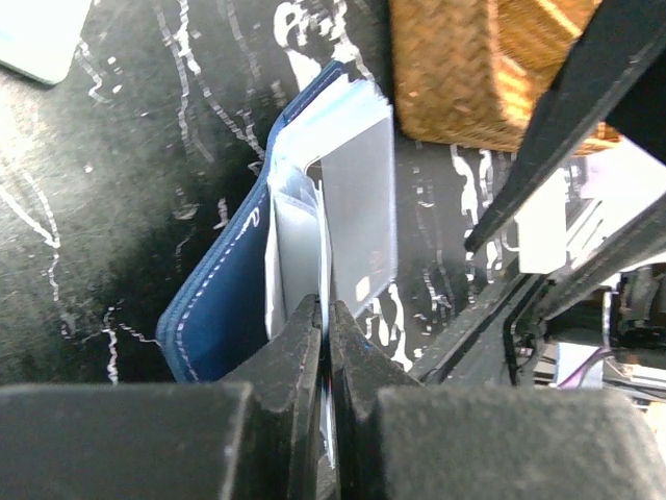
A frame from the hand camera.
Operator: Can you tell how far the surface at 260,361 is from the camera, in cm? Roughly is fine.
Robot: 9 centimetres
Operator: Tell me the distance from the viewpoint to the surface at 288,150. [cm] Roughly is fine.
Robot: 15 centimetres
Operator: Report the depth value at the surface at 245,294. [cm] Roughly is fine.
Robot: 12 centimetres
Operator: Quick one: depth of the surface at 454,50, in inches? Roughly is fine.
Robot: 9 inches
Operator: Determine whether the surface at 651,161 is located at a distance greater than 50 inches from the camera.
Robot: no
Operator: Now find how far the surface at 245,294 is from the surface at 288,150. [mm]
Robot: 56 millimetres
